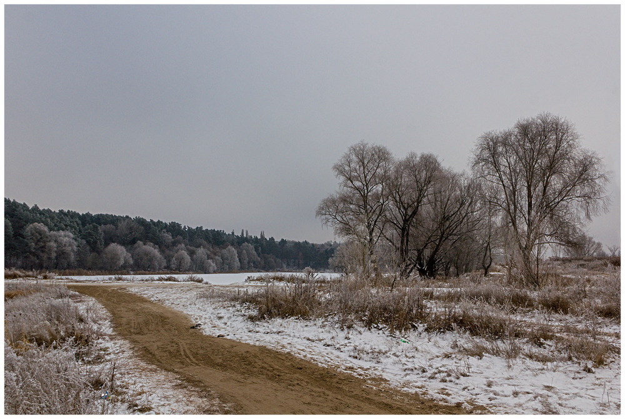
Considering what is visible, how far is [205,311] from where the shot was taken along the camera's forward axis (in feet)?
41.5

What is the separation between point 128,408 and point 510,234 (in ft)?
51.3

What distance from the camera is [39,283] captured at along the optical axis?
20.7 m

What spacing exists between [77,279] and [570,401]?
1609 inches

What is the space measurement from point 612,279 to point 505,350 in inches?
332

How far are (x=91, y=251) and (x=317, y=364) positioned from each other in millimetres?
80385

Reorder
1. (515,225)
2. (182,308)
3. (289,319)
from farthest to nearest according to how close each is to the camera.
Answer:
(515,225)
(182,308)
(289,319)

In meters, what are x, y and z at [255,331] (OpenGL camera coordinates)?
(-1.64, -3.54, -9.25)

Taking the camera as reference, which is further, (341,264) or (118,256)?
(118,256)

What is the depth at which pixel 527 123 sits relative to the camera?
2183 cm

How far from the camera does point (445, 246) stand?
91.0 feet

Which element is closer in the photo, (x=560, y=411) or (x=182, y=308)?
(x=560, y=411)

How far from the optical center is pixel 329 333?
8.47 meters

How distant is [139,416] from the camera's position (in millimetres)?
4082

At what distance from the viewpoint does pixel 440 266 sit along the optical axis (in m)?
31.8

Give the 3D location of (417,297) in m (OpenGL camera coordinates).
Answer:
(3.11, -2.61, -9.45)

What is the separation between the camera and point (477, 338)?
7352mm

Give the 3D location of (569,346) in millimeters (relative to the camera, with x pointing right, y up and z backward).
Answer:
(4983, -2658, -6211)

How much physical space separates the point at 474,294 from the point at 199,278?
3026cm

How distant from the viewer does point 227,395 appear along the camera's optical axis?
479 centimetres

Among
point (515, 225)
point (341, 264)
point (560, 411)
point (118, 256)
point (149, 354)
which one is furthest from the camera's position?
point (118, 256)

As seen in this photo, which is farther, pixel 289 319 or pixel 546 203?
pixel 546 203

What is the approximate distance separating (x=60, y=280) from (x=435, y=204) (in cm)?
3587
